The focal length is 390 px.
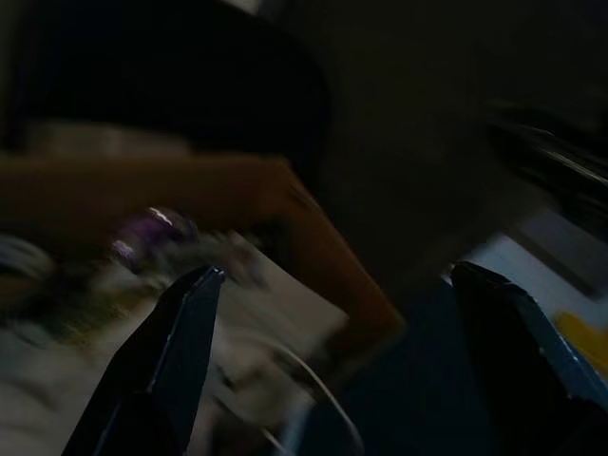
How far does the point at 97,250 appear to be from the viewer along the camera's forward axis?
1.510 ft

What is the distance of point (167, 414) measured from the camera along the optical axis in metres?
0.070

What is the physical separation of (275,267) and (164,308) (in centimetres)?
43.2

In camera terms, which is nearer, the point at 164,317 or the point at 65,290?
the point at 164,317

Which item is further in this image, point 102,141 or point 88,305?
point 102,141

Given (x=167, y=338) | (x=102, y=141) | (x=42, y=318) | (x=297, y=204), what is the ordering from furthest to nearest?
(x=297, y=204) > (x=102, y=141) > (x=42, y=318) > (x=167, y=338)

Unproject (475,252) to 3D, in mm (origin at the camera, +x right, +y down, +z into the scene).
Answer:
(297, 45, 684)

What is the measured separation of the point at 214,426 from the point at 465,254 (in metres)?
0.538

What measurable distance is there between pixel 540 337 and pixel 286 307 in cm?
41.6

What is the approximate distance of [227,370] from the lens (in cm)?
34.9

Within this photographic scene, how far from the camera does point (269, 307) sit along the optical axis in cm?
47.0

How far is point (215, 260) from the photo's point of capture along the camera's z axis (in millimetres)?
493

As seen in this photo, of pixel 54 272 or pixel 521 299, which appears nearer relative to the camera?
pixel 521 299

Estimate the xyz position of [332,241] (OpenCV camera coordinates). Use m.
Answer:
(0.035, 0.021, 0.538)

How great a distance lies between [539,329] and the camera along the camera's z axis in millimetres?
74

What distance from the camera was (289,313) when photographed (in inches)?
18.34

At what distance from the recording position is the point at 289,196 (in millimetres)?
572

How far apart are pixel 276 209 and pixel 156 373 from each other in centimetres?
51.9

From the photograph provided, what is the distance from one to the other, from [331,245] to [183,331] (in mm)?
462

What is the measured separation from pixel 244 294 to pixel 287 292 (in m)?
0.054

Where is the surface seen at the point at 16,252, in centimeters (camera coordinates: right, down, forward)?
(-27.3, 2.4, 36.1)

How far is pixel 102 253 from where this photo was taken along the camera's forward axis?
46.7 cm

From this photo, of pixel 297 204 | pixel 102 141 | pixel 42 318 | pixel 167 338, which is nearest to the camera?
pixel 167 338
